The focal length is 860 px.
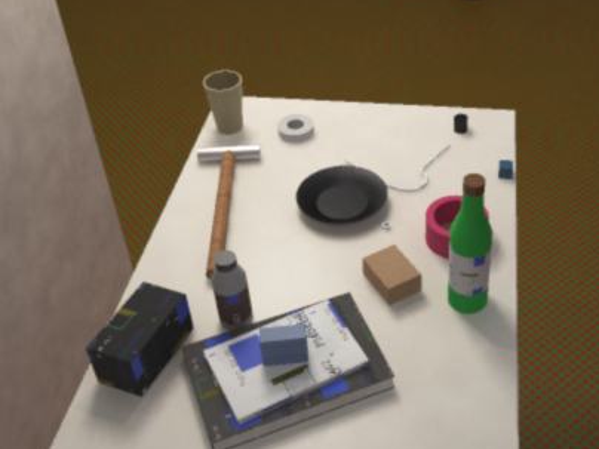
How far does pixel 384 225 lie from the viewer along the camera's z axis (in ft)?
4.61

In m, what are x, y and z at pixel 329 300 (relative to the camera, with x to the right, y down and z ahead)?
(0.045, 0.110, 1.271)

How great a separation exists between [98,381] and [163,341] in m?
0.10

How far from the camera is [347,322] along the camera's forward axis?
123.6 cm

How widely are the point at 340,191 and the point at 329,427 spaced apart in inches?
18.48

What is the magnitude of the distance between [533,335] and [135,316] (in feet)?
4.02

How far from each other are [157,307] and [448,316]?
1.347ft

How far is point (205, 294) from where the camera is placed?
4.389 ft

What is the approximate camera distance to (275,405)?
113.8cm

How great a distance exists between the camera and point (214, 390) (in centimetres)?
117.3

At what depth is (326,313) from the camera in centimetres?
124.0

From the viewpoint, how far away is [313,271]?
53.18 inches

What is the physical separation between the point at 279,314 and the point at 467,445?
329 mm

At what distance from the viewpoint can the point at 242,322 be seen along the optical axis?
49.92 inches

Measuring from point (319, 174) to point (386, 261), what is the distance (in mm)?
262

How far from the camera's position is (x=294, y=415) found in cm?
113.8

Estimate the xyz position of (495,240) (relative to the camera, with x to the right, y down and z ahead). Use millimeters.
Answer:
(316, 28, 1364)

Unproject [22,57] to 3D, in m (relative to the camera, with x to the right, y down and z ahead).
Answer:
(-0.483, -0.297, 1.586)
